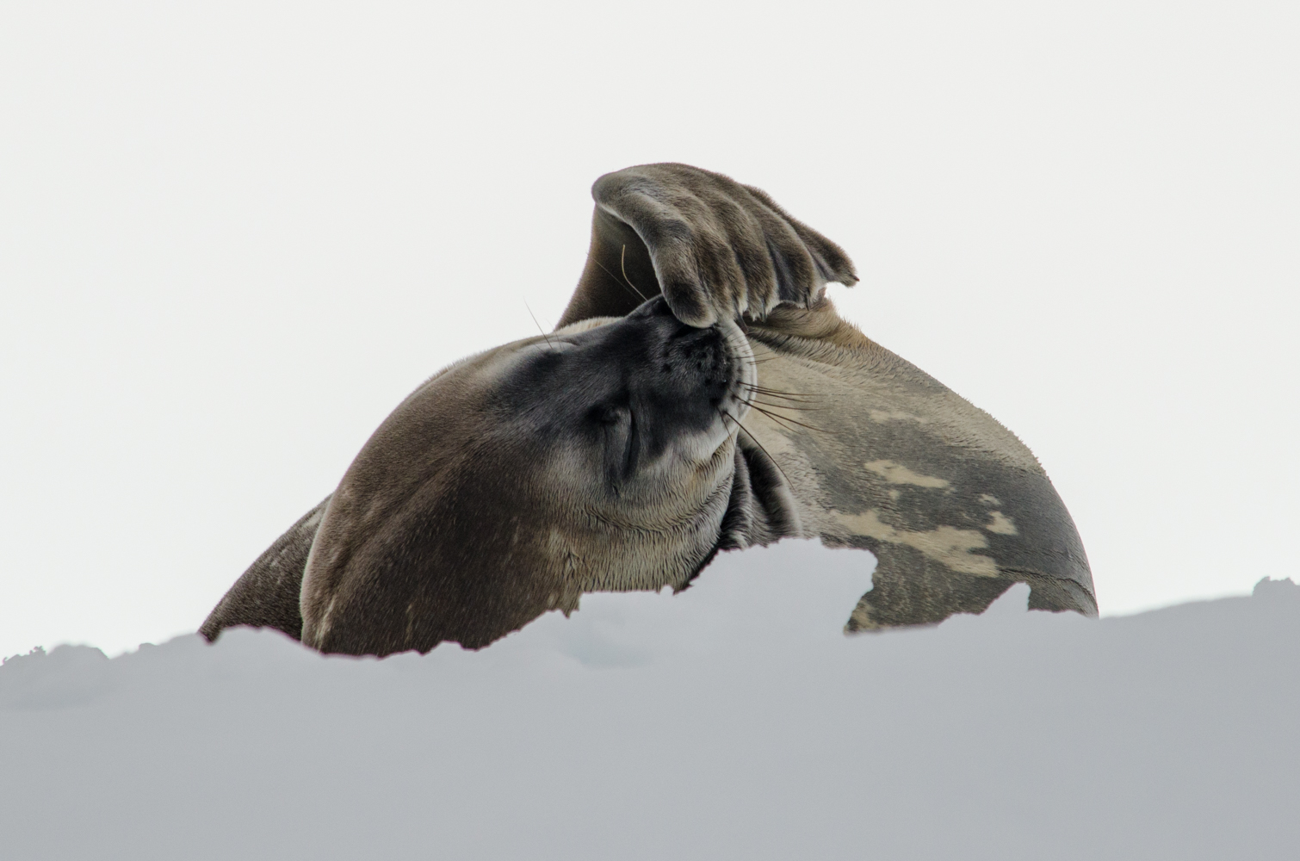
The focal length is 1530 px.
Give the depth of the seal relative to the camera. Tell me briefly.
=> Roughly 5.6 feet.
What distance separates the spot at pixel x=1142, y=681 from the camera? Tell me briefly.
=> 3.8 feet.
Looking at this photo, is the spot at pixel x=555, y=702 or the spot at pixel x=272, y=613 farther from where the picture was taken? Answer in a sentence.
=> The spot at pixel x=272, y=613 is the farther one.
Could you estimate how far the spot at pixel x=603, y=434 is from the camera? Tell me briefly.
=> Estimated at 5.6 feet.
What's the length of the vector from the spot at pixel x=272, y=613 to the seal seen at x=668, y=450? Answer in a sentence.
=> I get 2.1 feet.
